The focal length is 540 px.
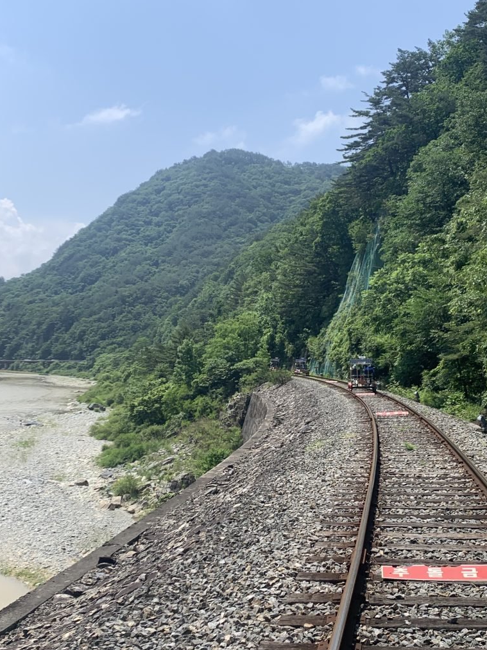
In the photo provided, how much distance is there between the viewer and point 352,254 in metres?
55.7

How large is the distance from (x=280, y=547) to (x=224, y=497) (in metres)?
3.84

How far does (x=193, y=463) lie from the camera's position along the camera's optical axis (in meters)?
25.8

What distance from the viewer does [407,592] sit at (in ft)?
17.0

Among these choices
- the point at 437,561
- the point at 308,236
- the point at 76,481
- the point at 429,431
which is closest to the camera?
the point at 437,561

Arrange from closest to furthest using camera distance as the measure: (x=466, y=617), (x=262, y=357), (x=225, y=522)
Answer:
1. (x=466, y=617)
2. (x=225, y=522)
3. (x=262, y=357)

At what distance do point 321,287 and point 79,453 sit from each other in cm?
3019

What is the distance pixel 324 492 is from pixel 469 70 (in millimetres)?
49677

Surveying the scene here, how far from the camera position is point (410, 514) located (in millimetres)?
7430

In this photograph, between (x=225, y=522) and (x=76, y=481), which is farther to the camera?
(x=76, y=481)

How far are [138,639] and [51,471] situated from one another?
94.0 feet

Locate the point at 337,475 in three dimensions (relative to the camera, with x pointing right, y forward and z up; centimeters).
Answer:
(178, 1012, -284)

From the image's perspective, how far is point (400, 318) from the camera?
27.1m

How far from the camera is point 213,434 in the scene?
30.3 metres

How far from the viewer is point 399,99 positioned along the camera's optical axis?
2108 inches

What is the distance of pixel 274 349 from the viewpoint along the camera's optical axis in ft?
187

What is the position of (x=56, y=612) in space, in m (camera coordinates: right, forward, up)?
(-2.44, 7.00, -3.76)

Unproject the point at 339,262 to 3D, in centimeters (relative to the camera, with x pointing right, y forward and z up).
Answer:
(1004, 5627, 653)

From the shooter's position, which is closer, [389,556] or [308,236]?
[389,556]

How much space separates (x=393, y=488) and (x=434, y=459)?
2.46 meters

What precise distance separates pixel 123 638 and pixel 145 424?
3828 cm

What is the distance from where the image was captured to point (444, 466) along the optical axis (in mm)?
10169

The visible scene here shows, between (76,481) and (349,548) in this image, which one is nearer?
(349,548)
